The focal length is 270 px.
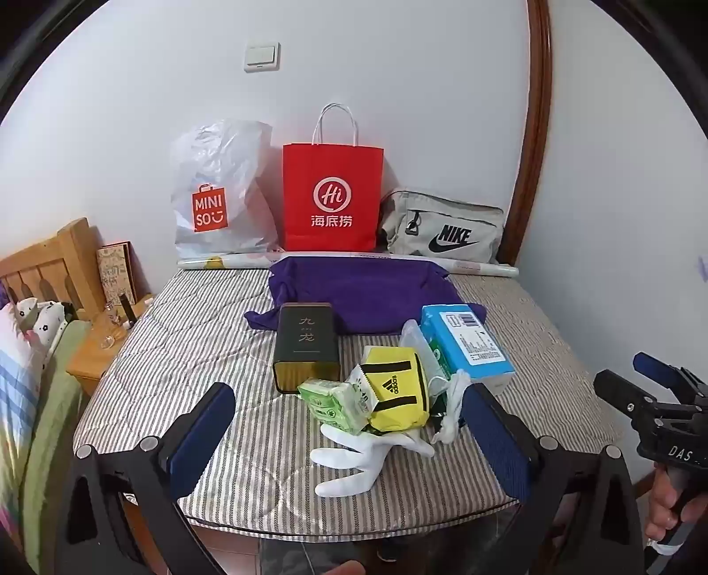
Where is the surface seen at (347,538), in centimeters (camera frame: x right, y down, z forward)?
(-0.2, 23.5, 20.0)

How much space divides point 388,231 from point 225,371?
504 mm

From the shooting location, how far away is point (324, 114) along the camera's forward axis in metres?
0.559

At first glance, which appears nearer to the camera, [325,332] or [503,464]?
[503,464]

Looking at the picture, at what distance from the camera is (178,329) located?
0.412m

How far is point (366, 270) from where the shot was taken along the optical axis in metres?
0.593

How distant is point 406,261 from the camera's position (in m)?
0.607

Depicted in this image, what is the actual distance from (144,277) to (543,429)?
3.712 ft

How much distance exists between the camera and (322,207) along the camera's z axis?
0.602 meters

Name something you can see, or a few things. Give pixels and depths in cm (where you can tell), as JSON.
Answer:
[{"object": "yellow pouch", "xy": [396, 394], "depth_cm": 29.5}, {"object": "paper roll", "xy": [482, 268], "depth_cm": 65.1}, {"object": "green tissue pack", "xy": [332, 405], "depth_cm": 26.3}, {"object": "purple cloth", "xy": [363, 292], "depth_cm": 53.8}, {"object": "grey sling bag", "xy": [443, 230], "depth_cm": 62.9}, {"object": "wooden headboard", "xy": [49, 266]}]

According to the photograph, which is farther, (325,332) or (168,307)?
(168,307)

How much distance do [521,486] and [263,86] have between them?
0.787 metres

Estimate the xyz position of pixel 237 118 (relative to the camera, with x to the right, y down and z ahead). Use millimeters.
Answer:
(-285, -477, 528)

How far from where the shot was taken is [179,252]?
0.570 meters

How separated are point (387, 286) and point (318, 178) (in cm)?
28.7

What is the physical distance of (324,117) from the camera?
565 millimetres

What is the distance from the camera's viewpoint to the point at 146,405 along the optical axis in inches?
10.98

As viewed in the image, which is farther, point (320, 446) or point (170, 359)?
point (170, 359)
